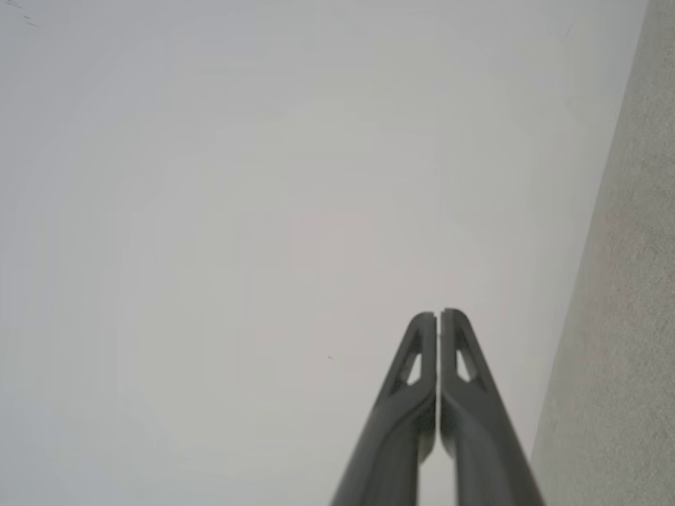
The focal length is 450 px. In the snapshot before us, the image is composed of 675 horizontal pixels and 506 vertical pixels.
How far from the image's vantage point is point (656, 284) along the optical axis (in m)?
0.208

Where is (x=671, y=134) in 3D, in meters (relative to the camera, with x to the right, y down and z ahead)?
(0.168, -0.061, 0.202)

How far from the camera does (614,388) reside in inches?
9.91

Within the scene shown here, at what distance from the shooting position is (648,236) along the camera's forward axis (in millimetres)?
220

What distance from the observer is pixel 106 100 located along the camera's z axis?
52.9 cm

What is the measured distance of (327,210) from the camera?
52.5 centimetres

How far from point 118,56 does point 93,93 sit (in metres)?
0.048

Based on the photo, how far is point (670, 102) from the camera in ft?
0.676

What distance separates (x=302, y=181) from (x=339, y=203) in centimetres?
4.6

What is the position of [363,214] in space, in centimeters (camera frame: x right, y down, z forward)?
(3.0, -4.3, 51.6)

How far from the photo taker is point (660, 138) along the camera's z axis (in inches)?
8.48

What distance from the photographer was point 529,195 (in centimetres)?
48.9

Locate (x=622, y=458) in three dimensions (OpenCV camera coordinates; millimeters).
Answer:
(167, 122, 232)

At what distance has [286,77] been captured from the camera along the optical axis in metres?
0.488
